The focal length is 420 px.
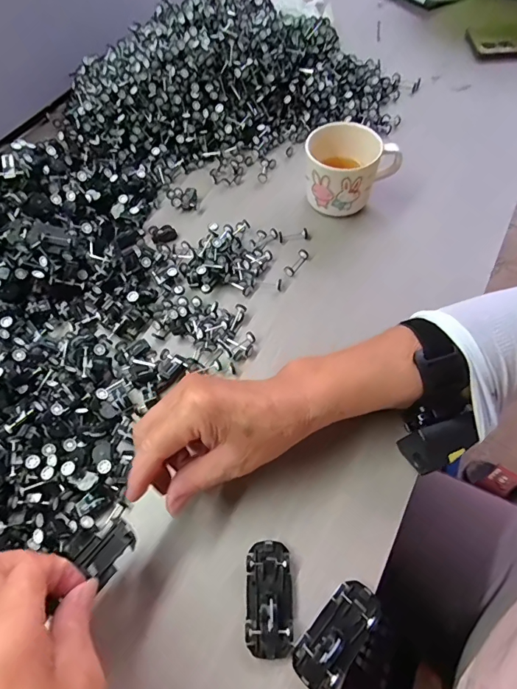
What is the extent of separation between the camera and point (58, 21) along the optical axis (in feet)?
3.22

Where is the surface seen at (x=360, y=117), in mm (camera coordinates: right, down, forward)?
(122, -272, 498)

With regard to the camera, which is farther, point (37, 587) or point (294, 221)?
point (294, 221)

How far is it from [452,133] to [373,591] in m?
0.68

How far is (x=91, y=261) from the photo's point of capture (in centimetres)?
39.6

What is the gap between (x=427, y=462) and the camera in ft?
0.95

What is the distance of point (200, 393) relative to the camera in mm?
255

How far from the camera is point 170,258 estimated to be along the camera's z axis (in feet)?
1.38

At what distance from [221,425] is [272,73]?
0.43 meters

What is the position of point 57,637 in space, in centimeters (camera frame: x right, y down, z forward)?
(-10.1, 14.7, 20.9)

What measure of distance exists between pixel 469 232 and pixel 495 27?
0.46 metres

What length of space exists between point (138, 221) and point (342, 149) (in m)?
0.23

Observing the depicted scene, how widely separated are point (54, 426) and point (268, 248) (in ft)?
0.84

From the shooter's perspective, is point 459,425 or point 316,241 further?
point 316,241

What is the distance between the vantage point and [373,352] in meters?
0.30

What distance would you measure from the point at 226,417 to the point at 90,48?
115.4 cm

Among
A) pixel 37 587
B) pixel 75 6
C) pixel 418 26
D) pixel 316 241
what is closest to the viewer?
pixel 37 587

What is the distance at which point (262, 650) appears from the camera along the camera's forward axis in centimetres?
26.0

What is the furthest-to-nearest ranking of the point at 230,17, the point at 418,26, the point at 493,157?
the point at 493,157 > the point at 418,26 > the point at 230,17

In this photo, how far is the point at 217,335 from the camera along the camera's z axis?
14.72 inches

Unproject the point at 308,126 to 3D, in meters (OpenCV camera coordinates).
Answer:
(0.061, -0.266, 0.508)

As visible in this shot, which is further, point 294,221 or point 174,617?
point 294,221

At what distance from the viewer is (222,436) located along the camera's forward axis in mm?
260
